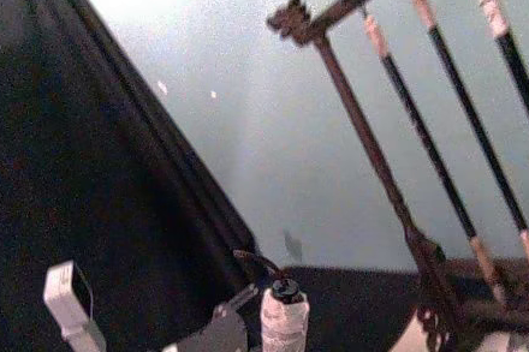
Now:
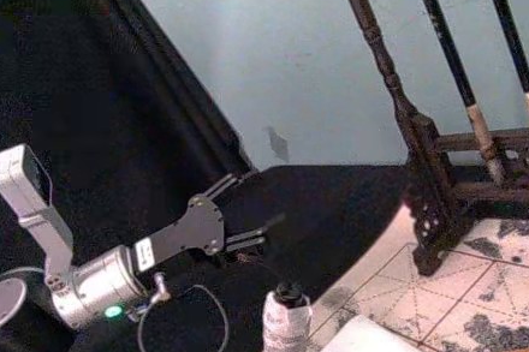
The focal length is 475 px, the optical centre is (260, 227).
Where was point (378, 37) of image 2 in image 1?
[387, 172]
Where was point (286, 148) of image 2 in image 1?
[300, 249]
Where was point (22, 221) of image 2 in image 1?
[65, 333]
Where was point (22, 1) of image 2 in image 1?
[64, 117]
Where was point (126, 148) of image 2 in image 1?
[149, 247]
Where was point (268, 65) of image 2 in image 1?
[286, 177]
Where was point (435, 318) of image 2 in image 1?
out of view
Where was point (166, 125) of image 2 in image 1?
[187, 226]
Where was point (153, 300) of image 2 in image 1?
out of view
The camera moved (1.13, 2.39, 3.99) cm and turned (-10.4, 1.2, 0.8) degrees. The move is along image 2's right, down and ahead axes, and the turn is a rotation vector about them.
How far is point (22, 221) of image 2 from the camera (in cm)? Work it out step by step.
In image 1: (65, 333)
Lens distortion: small
With the camera's turn undone = (65, 333) rotated by (10.4, -1.2, -0.8) degrees = (59, 248)
Parallax in x = 59 - 22 = 37 px
Pixels from centre = 59 - 260 = -201 px
Depth = (focal length * move right - pixels from centre * move ahead) / parallax = (475 * 1.13 - (-201) * 3.99) / 37 = (536.75 - (-801.99)) / 37 = 1338.74 / 37 = 36.2 cm
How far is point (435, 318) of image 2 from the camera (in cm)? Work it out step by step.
In image 1: out of view, so can't triangulate
Estimated depth: about 37.5 cm
